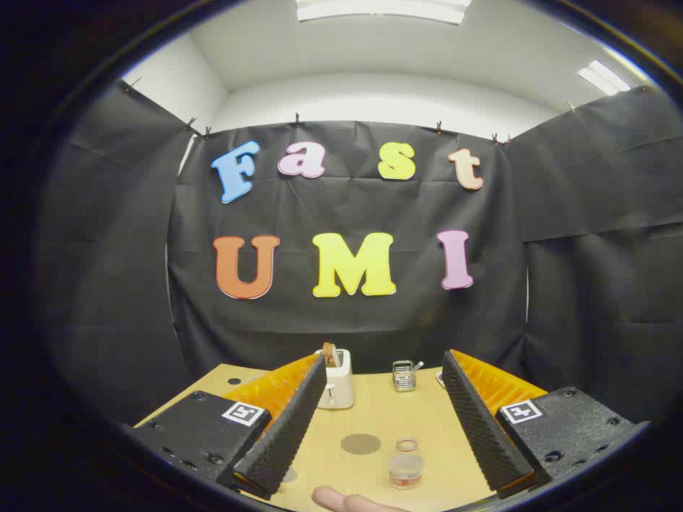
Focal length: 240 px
Taking depth into account, what's the distance between the spot at pixel column 346, row 210 and the spot at pixel column 504, row 365? Roughly is fine. Tell me briefly. Best guess: 1218 mm.
Taking depth into account, what's the distance between the spot at pixel column 513, row 158 and the spot at pixel column 474, row 263? Roughly is fine. Tell me briefly. Best guess: 795 mm.
Taking depth into account, what's the distance between the spot at pixel column 495, row 199 and the spot at pixel column 254, row 397? Roughly is fine. Tell me briefly. Best guess: 1333 mm.
Looking at this photo, what's the depth of the spot at pixel column 346, row 210? Roughly is fine. Tell me briefly. Approximately 1028 mm.
Where along the depth axis is the spot at pixel column 513, row 158, counting from the camera? Roughly is fine. Tell me briefly. It's about 1002 mm away.
